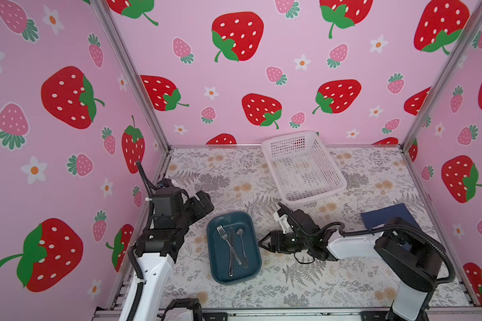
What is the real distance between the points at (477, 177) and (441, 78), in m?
0.412
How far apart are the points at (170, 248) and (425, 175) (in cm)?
109.7
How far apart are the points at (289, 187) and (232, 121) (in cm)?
41.4
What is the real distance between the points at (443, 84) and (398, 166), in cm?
38.0
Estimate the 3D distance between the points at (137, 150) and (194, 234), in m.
0.424
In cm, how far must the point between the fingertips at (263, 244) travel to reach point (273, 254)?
6.3
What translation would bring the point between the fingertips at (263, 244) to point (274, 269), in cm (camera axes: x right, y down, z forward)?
3.8, 8.4, -0.1
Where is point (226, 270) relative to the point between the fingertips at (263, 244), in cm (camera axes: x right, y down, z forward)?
-12.6, 8.7, -0.8
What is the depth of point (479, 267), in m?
0.831
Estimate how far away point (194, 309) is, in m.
0.667
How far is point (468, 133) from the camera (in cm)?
87.8
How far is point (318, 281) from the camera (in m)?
0.842
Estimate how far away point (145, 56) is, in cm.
93.4
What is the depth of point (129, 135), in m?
0.976
